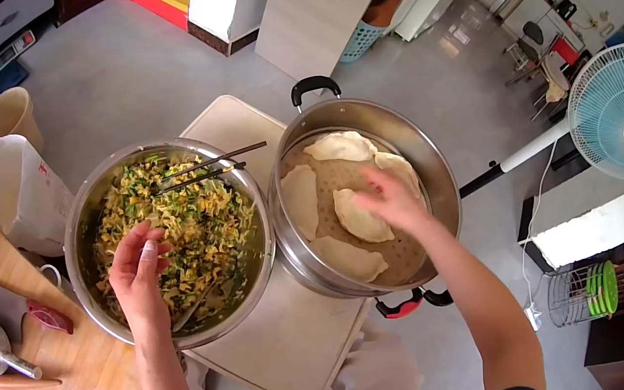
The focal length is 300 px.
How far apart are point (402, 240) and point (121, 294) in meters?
0.464

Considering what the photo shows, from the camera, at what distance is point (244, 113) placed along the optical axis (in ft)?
2.138

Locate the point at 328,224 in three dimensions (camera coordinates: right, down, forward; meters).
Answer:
(0.029, 0.050, 0.510)

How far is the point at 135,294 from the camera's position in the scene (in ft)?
0.925

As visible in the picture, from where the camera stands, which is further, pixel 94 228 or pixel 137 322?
pixel 94 228

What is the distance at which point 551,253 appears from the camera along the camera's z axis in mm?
1312

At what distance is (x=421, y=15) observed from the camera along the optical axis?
162.5 centimetres

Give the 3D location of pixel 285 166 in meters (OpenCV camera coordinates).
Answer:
(-0.048, -0.053, 0.549)

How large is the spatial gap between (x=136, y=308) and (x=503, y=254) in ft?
5.369

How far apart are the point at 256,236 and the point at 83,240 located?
0.955 ft

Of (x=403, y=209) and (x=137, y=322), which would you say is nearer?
(x=137, y=322)

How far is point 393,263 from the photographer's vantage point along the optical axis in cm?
51.8

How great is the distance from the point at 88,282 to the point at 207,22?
4.088ft

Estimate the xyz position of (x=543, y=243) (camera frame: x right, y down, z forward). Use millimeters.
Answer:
(1320, 249, 1327)

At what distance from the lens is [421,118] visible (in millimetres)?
1603

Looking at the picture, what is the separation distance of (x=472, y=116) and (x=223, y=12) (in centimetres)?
160.7

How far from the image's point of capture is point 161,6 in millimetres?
1222

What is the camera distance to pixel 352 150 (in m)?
0.549

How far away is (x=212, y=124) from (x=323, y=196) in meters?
0.293

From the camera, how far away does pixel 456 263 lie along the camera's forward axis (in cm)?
36.8
